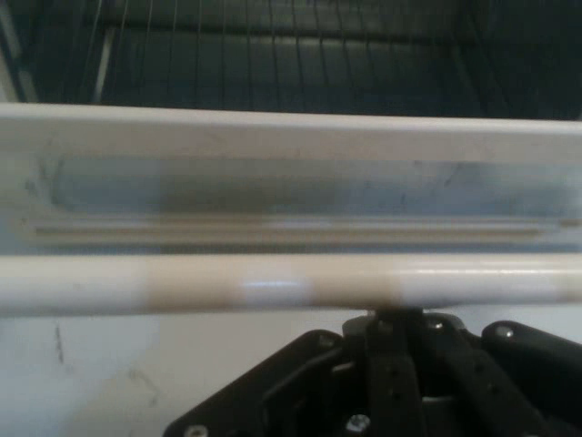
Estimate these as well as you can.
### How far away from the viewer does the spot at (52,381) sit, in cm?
35.4

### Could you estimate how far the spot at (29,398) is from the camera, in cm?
34.7

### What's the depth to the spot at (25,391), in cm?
34.9

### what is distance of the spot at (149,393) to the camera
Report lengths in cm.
35.6

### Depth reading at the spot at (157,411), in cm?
35.0

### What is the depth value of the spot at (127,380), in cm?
36.0

